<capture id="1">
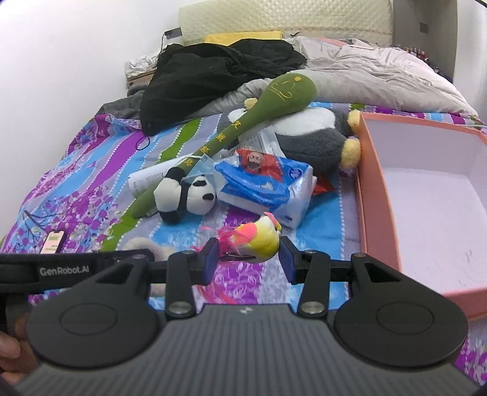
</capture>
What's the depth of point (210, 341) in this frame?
Point (210, 341) lies at roughly 44 mm from the camera.
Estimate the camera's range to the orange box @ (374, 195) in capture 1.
The distance between the camera and the orange box @ (374, 195) in capture 1 comes out to 255 mm.
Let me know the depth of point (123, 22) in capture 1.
Point (123, 22) in capture 1 lies at roughly 1354 mm from the camera.
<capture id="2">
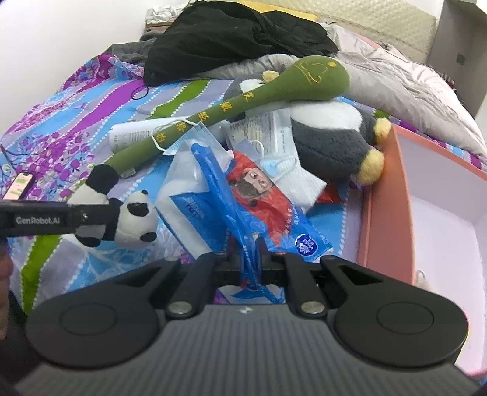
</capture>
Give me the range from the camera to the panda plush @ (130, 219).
The panda plush @ (130, 219) sits 204 mm from the camera.
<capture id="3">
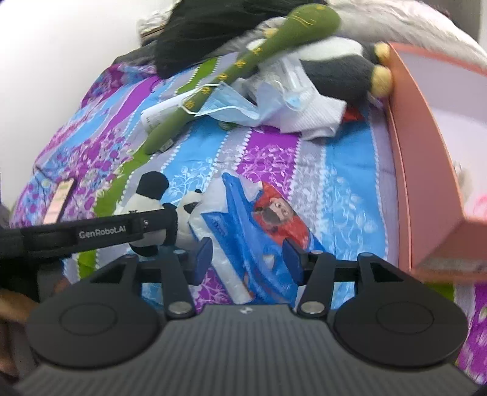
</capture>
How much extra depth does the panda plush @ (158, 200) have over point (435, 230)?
With point (435, 230) set to zero depth, the panda plush @ (158, 200) sits at 102 mm.
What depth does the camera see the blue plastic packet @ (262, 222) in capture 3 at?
In camera coordinates, the blue plastic packet @ (262, 222) in capture 3 has a depth of 149 mm.
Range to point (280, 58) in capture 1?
The range from the camera to point (280, 58) in capture 1 is 815 mm.
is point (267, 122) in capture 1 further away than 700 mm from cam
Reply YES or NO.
NO
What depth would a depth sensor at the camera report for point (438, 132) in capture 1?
The camera is separated from point (438, 132) in capture 1 by 320 mm.
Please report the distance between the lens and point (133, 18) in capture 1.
The distance between the camera and point (133, 18) in capture 1 comes out to 1444 mm.
